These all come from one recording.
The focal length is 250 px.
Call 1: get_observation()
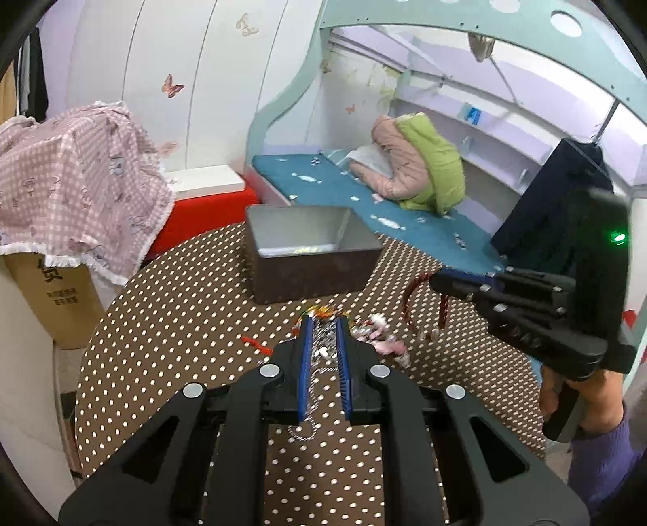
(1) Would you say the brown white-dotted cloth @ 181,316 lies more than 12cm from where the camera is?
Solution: yes
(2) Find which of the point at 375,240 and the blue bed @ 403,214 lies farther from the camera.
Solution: The blue bed @ 403,214 lies farther out.
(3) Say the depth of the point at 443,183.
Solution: The depth is 123.2cm.
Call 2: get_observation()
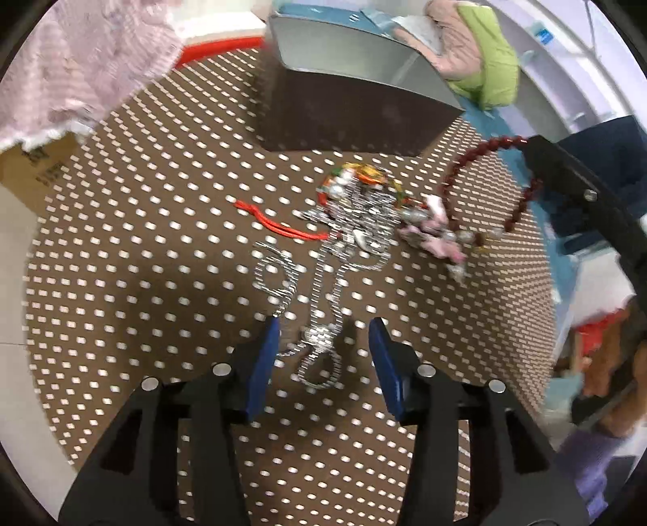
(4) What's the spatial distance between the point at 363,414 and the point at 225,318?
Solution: The distance is about 9.9cm.
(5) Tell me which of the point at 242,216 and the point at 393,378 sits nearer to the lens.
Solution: The point at 393,378.
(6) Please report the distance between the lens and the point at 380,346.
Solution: 9.3cm, roughly.
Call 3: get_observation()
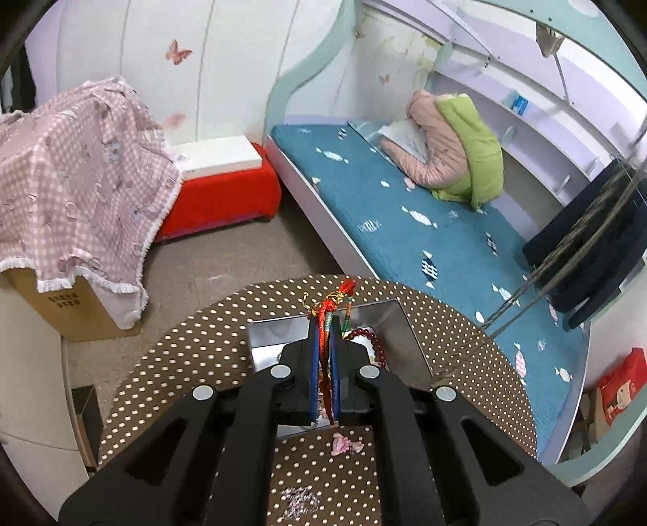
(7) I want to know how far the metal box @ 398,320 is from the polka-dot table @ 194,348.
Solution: About 20.6cm.
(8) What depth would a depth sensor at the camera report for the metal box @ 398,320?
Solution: Looks like 23.2cm.
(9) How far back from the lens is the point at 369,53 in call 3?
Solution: It's roughly 106.5cm from the lens.
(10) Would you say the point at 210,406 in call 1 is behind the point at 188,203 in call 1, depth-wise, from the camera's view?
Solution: no
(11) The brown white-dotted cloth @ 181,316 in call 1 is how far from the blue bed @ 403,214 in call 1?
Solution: 122.9cm
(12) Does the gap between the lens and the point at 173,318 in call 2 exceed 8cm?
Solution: yes
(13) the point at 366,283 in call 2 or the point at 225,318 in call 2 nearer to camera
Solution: Should be the point at 225,318 in call 2.
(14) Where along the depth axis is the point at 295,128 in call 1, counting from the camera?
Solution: 145.3cm from the camera.
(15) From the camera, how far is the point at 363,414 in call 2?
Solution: About 12.9cm.
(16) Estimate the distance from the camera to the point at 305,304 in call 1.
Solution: Its depth is about 27.3cm.
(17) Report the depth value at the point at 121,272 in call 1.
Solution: About 58.3cm.
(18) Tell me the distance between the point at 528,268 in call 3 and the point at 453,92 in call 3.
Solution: 125.1cm
